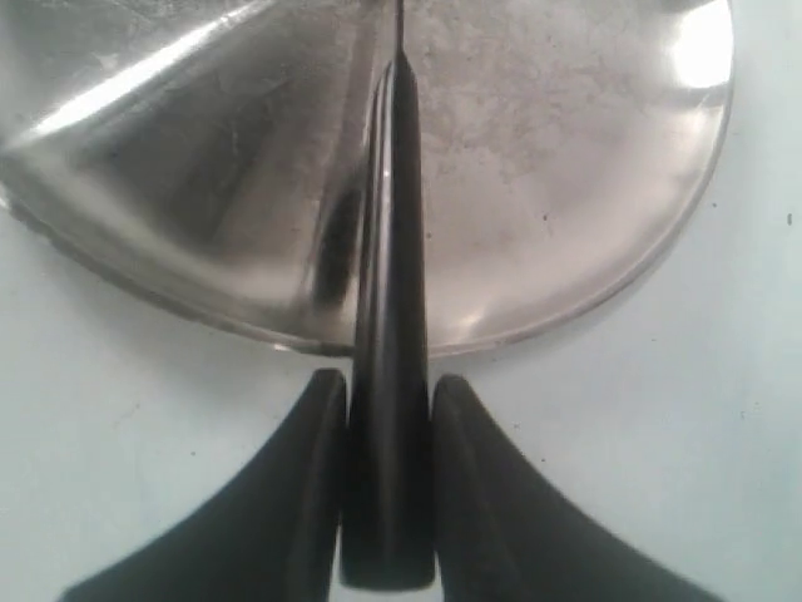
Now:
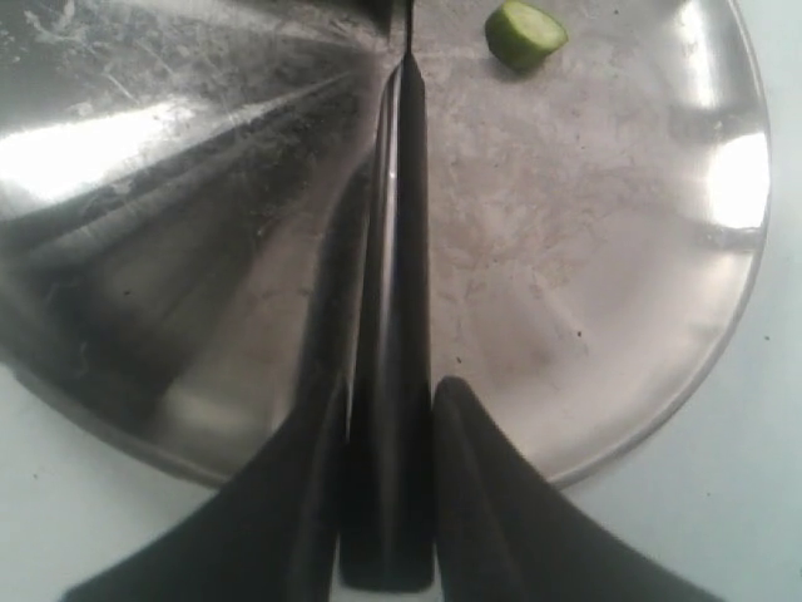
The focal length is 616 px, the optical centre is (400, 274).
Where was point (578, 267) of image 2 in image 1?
[545, 157]
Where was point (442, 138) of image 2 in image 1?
[417, 31]
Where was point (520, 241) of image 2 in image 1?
[490, 130]
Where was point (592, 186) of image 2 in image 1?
[561, 82]
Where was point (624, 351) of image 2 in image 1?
[586, 234]
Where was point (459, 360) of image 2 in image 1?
[429, 235]
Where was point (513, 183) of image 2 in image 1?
[484, 76]
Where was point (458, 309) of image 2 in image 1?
[428, 188]
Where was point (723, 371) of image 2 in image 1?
[682, 259]
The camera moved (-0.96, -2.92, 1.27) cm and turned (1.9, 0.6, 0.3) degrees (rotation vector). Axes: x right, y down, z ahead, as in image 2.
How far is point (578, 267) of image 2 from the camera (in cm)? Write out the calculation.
Same point in image 1: (545, 157)
Lens distortion: small
Corrected for the turn = (545, 157) rotated by (-1.9, -0.6, -0.3) degrees = (537, 178)
Shift in y = 178 - 267 = -89 px
Pixels from centre = 178 - 274 = -96 px
Depth = (focal length * move down - pixels from centre * move ahead) / shift = (616 * (-2.92) - (-96) * 1.27) / (-89) = (-1798.72 - (-121.92)) / (-89) = -1676.8 / (-89) = 18.8 cm
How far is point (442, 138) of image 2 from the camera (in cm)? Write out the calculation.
Same point in image 1: (417, 31)
Lens distortion: small
Corrected for the turn = (417, 31) rotated by (-1.9, -0.6, -0.3) degrees = (409, 54)
Shift in y = 54 - 138 = -84 px
Pixels from centre = 54 - 274 = -220 px
Depth = (focal length * move down - pixels from centre * move ahead) / shift = (616 * (-2.92) - (-220) * 1.27) / (-84) = (-1798.72 - (-279.4)) / (-84) = -1519.32 / (-84) = 18.1 cm
